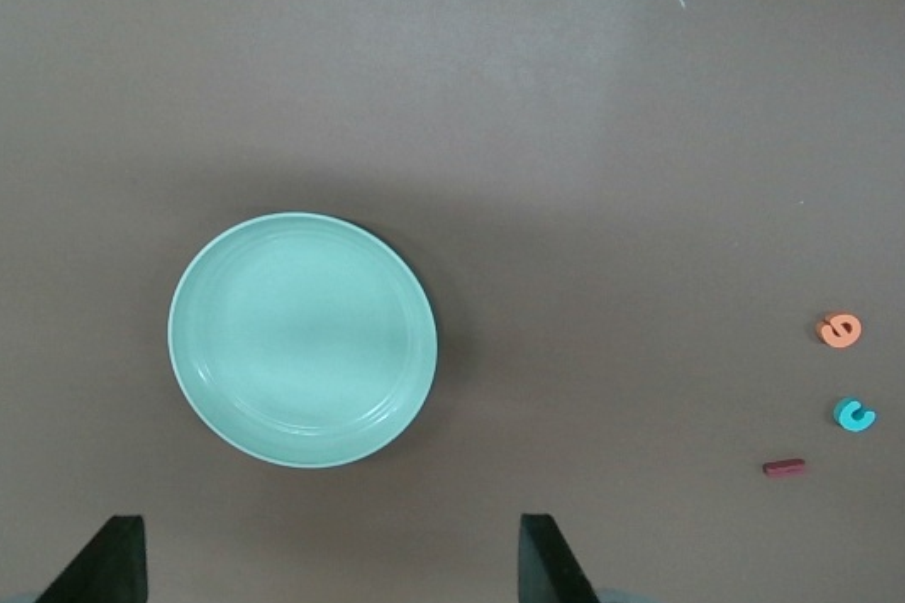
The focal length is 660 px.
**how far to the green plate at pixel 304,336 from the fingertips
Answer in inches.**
13.1

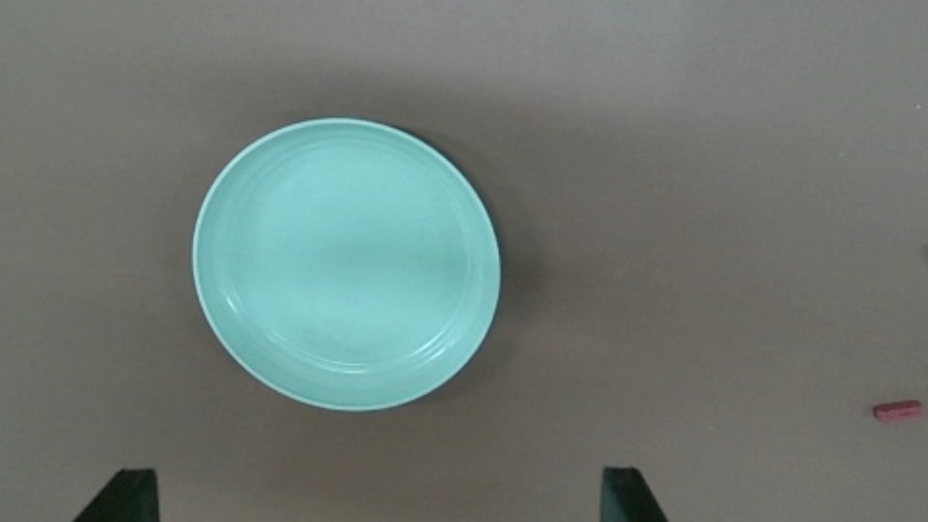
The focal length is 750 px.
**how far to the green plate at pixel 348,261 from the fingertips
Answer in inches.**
13.0

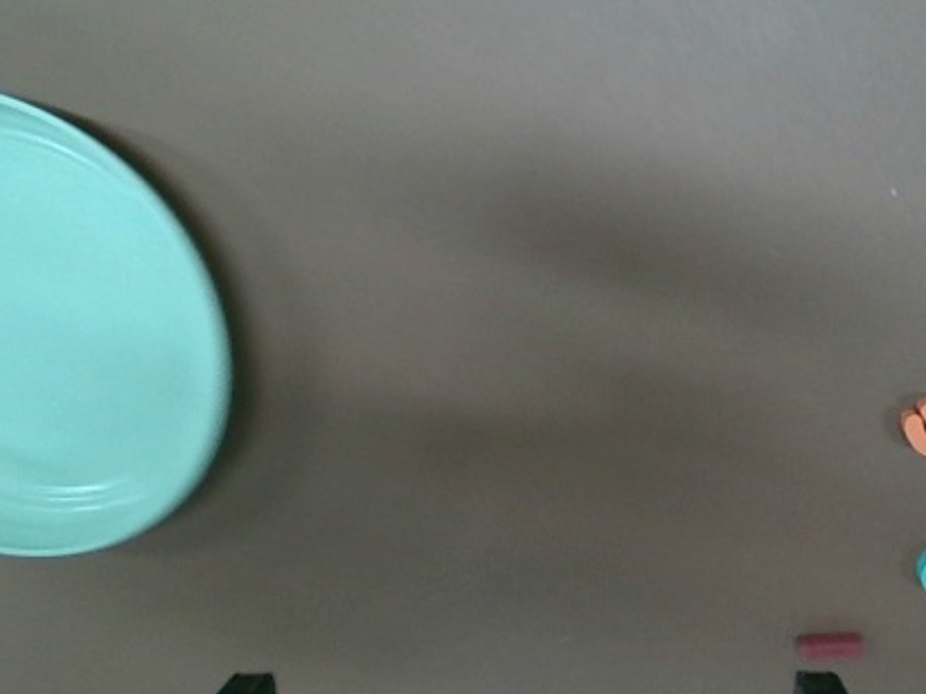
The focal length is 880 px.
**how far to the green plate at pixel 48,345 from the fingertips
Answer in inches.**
12.1

